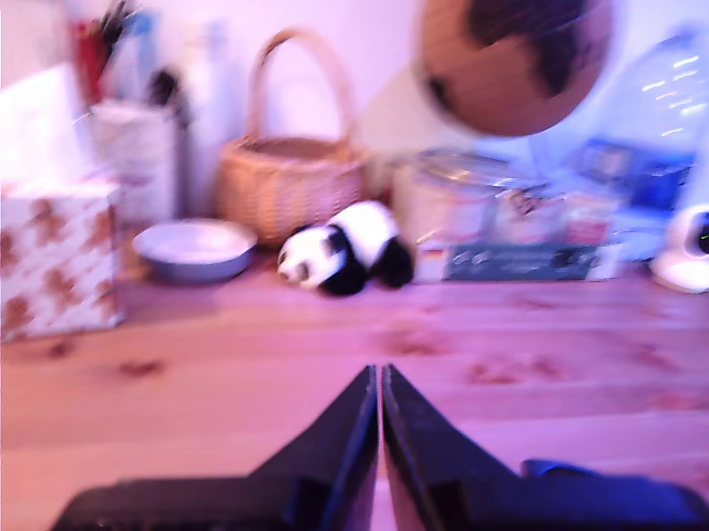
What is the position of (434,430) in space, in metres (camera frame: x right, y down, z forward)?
(0.014, 0.030, 0.094)

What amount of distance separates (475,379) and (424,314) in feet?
0.401

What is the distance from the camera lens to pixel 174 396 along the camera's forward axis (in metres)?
0.377

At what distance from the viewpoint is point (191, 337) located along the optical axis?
1.484 ft

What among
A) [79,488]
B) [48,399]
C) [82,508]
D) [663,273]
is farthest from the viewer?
[663,273]

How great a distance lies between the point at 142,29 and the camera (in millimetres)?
630

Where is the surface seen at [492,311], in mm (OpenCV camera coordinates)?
(151, 46, 582)

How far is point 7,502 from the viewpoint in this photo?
27.8 cm

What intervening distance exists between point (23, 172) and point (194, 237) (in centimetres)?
24.2

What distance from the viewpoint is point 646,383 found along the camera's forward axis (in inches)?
18.70

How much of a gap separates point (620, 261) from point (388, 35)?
503 mm

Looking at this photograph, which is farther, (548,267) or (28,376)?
(548,267)

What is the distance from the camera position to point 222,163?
636 mm

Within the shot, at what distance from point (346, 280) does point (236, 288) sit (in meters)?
0.123

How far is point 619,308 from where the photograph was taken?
633 millimetres

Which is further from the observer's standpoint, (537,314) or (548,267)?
(548,267)

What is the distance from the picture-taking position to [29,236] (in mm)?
387

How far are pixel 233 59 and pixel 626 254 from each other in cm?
67.4

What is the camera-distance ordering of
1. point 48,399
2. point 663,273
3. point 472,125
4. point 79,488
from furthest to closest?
point 663,273 → point 472,125 → point 48,399 → point 79,488

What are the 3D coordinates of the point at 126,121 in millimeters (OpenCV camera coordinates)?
(-273, -175, 584)

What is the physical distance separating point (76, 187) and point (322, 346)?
9.63 inches

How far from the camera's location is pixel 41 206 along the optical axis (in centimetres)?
38.3

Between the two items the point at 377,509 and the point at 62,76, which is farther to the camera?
the point at 62,76
